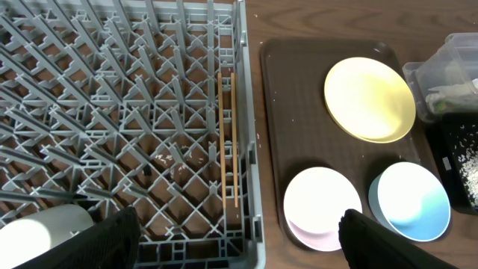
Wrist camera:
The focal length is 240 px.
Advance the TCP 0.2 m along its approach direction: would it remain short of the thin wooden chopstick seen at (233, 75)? Yes.
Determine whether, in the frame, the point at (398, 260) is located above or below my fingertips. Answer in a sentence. The point at (398, 260) appears below the fingertips in the frame.
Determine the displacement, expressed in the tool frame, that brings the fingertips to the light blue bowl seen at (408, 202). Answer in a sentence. You'd move 0.292 m to the right, 0.217 m down and 0.253 m forward.
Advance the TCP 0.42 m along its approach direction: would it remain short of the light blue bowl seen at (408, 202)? No.
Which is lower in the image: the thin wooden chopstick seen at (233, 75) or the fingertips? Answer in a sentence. In the image, the fingertips appear lower than the thin wooden chopstick seen at (233, 75).
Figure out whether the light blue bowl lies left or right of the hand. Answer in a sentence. Pretty sure it's right.
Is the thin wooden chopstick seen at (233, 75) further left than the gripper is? Yes.
